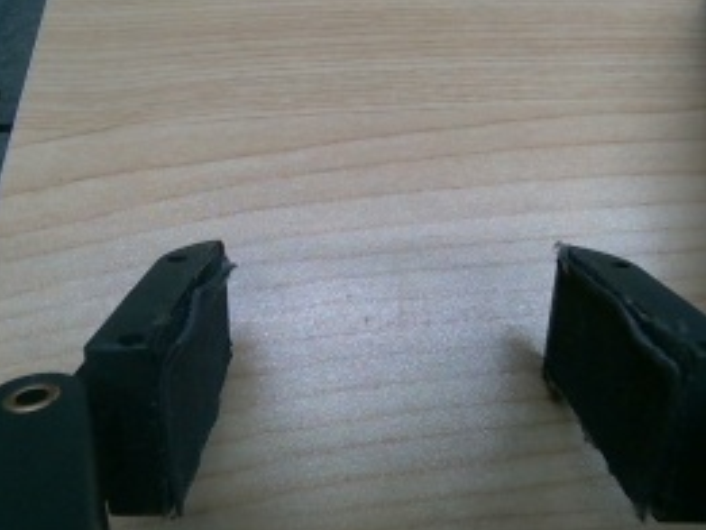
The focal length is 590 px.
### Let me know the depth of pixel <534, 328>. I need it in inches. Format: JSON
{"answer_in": 4.5}

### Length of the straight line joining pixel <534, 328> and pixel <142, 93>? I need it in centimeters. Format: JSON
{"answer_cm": 10.4}

